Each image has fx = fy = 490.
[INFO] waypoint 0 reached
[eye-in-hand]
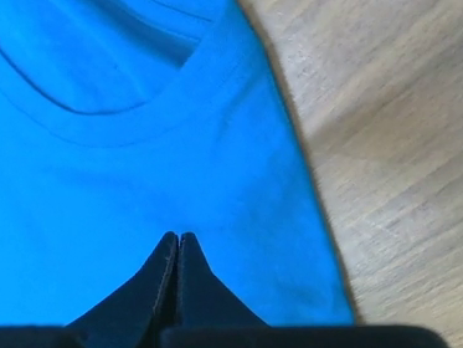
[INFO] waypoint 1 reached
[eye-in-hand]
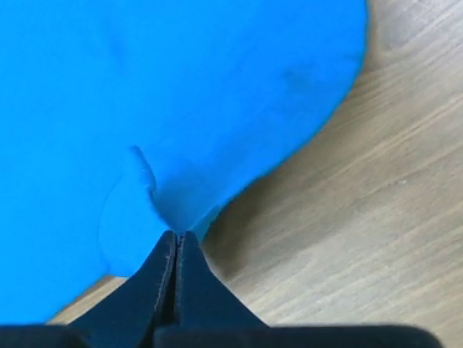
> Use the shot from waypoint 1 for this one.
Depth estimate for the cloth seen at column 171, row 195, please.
31.0cm from the camera.
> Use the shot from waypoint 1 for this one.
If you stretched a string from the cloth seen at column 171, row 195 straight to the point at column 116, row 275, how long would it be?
Straight line: 8.8cm.
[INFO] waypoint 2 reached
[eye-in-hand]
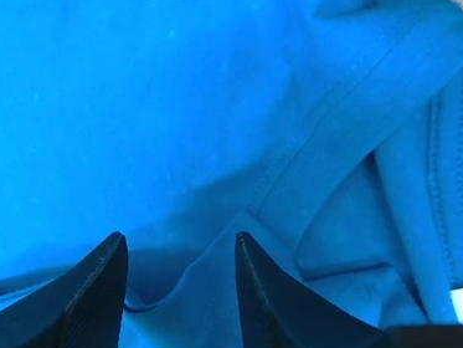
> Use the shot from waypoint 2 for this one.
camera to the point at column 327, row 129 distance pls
Its depth is about 14.4cm.
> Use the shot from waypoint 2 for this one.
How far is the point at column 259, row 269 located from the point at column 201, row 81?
I'd say 7.5cm.
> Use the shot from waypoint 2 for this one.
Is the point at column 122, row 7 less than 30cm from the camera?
yes
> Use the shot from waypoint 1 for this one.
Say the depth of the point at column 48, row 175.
Roughly 36.7cm from the viewpoint.
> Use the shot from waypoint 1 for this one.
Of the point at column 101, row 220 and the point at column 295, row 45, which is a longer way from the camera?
It's the point at column 101, row 220.
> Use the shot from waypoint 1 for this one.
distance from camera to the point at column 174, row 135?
Estimated at 31.8cm.
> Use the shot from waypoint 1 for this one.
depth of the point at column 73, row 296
Approximately 37.8cm.
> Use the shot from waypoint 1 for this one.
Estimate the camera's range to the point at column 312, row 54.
27.6cm.
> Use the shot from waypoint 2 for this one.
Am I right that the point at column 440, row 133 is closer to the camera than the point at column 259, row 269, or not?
no
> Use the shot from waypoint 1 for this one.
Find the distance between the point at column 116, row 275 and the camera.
I'd estimate 35.3cm.
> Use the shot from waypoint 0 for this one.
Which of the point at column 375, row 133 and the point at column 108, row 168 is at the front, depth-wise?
It looks like the point at column 375, row 133 is nearer.
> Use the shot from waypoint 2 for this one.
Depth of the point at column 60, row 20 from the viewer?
Maybe 16.8cm.
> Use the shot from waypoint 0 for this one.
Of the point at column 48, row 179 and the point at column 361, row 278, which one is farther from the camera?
I'd go with the point at column 48, row 179.
